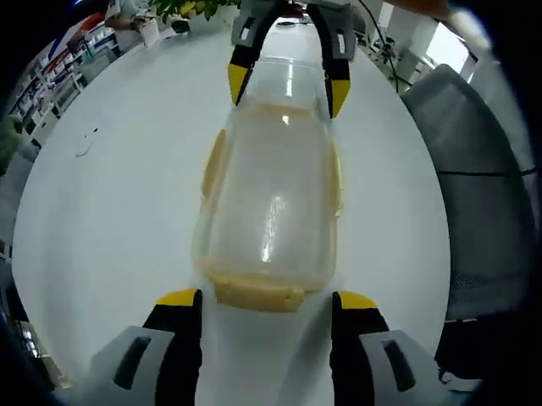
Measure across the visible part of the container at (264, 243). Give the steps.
True size ≈ 12.3 cm
Edges: (204, 178), (339, 191)
Apparent size = √((339 − 204)² + (191 − 178)²) = 136 px
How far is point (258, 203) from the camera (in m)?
0.147
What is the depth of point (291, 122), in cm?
18.4
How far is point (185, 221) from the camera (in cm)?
14.0
